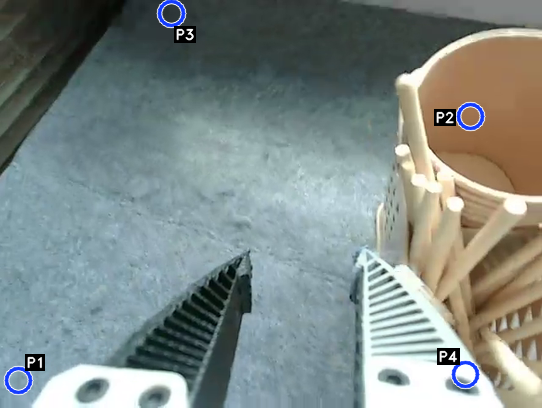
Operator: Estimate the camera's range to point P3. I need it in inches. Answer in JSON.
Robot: {"answer_in": 18.2}
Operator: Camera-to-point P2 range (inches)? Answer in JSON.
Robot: {"answer_in": 7.7}
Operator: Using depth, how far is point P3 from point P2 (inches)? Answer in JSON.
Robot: {"answer_in": 15.4}
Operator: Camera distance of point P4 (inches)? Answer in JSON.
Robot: {"answer_in": 3.0}
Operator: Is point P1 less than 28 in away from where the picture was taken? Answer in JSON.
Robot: {"answer": true}
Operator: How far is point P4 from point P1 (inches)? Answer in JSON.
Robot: {"answer_in": 14.1}
